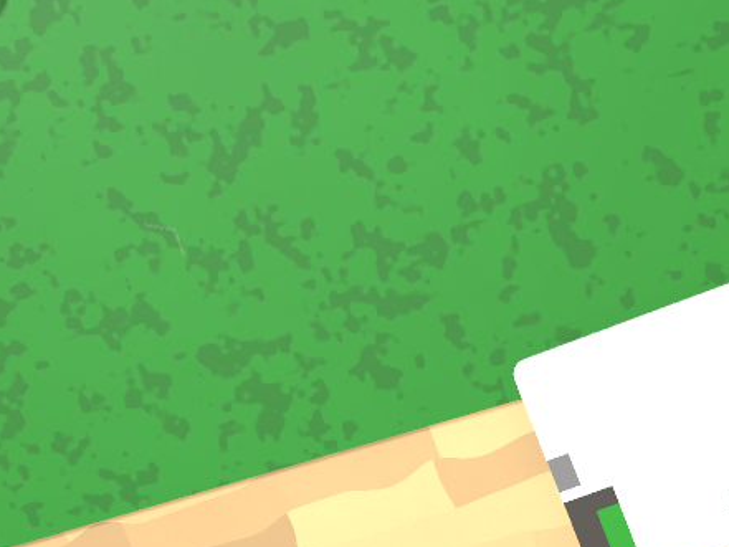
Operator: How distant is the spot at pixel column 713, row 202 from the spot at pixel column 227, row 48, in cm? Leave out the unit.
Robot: 10.5
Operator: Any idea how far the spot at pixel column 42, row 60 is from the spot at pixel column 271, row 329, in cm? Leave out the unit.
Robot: 7.4
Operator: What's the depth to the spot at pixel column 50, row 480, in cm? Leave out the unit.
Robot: 25.4
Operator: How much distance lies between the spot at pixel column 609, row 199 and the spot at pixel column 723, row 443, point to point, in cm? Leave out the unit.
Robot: 5.7
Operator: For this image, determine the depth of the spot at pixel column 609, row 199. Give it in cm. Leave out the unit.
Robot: 23.1
